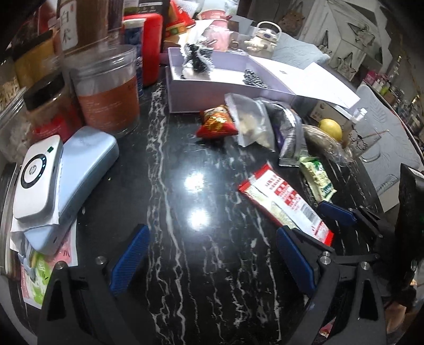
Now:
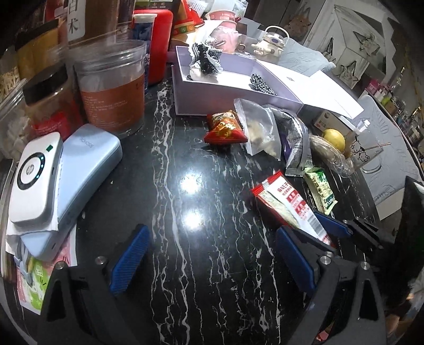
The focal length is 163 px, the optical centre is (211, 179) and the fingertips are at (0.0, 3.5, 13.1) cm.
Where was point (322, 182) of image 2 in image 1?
[319, 171]
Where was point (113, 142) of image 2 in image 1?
[109, 141]
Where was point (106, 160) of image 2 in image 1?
[103, 158]
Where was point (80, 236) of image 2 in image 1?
[80, 231]
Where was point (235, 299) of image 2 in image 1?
[230, 289]
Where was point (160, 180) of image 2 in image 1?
[154, 175]
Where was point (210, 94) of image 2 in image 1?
[202, 91]
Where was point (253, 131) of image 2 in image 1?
[245, 123]
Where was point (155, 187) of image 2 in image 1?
[149, 181]
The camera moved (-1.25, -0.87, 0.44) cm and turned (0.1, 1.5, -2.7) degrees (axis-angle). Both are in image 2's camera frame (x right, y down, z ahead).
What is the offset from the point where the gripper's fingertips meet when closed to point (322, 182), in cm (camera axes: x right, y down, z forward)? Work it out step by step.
Same point in image 1: (319, 171)
Lens distortion: too large to triangulate
Estimated depth: about 21.2 cm
Right of the camera: about 17.5 cm
Down from the camera: about 0.5 cm
Offset = (right, down, depth) - fingertips = (17.5, 0.5, 21.2) - (0.0, 3.5, 13.1) = (17.5, -3.0, 8.1) cm
Between the fingers? no
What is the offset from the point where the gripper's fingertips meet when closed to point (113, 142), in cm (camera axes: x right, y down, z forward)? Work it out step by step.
Same point in image 1: (109, 141)
Lens distortion: too large to triangulate
Estimated depth: about 14.2 cm
Right of the camera: about -10.0 cm
Down from the camera: about -3.8 cm
Offset = (right, down, depth) - fingertips = (-10.0, -3.8, 14.2) - (0.0, 3.5, 13.1) = (-10.0, -7.3, 1.1) cm
Between the fingers? no
